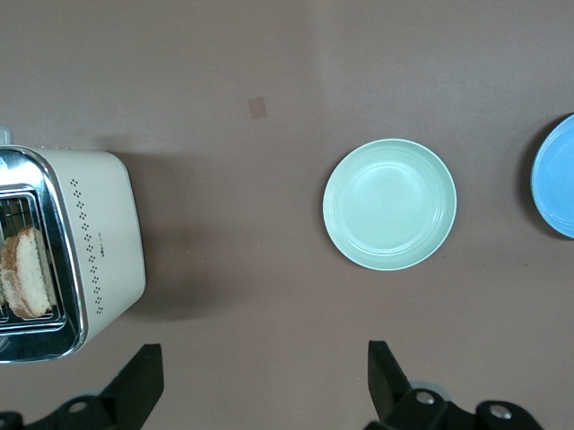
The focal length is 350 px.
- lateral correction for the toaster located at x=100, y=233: left
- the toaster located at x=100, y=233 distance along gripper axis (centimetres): 27.5
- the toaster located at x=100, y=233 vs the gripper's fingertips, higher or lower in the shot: higher
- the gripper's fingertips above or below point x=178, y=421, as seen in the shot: above
